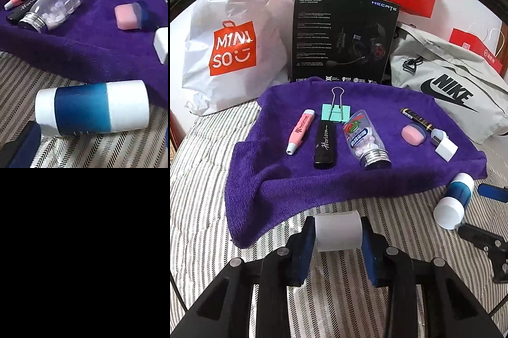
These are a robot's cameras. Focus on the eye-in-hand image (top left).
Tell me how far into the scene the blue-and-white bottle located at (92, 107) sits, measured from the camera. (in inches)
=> 4.7 inches
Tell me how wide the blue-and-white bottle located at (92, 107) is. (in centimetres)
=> 3.4 centimetres
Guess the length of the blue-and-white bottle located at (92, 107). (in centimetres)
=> 7.5 centimetres
